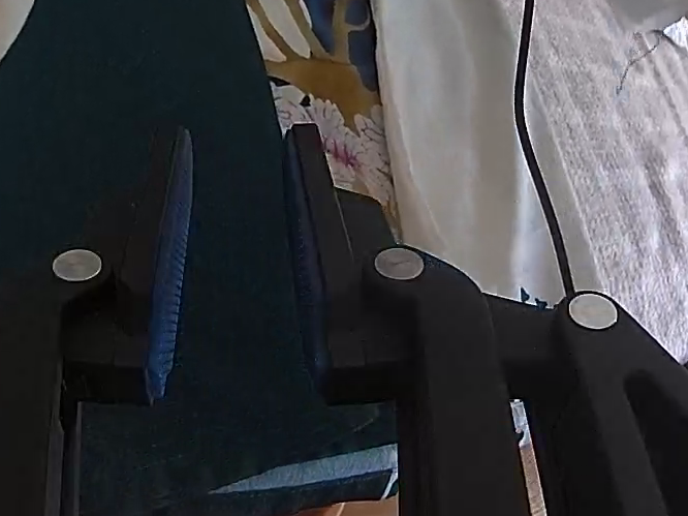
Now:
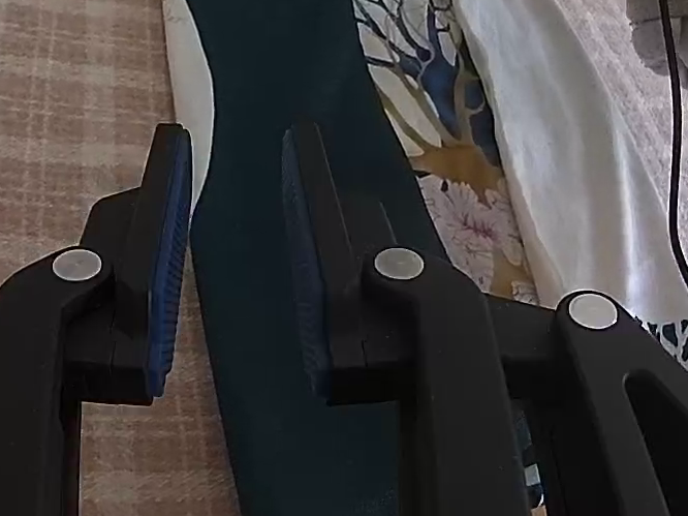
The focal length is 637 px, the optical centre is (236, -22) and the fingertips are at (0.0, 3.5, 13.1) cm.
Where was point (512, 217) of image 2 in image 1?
[384, 150]
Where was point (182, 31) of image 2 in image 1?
out of view
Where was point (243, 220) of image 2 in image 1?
[77, 108]
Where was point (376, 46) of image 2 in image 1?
out of view
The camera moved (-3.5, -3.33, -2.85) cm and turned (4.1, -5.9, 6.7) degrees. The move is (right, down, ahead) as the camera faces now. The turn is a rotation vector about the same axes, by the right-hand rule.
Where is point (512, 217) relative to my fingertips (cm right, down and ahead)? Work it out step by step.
In image 1: (384, 150)
Lens distortion: too large to triangulate
Depth by eye ≈ 25.8 cm
Right of the camera ≈ 12.7 cm
Down from the camera ≈ 11.0 cm
Offset = (right, down, depth) − fingertips = (12.7, 11.0, 25.8) − (0.0, 3.5, 13.1) = (12.7, 7.5, 12.7) cm
Between the fingers? no
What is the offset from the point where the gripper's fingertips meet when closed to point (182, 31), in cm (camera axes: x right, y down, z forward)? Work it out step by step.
In image 1: out of view, so can't triangulate
Depth by eye ≈ 28.0 cm
Right of the camera = (x − centre x) × depth ÷ focal length = (182 − 236) × 28.0 ÷ 637 = -2.4 cm
Down from the camera = (y − centre y) × depth ÷ focal length = (31 − (-22)) × 28.0 ÷ 637 = 2.3 cm
Offset = (right, down, depth) − fingertips = (-2.4, 2.3, 28.0) − (0.0, 3.5, 13.1) = (-2.4, -1.2, 14.9) cm
Between the fingers? no
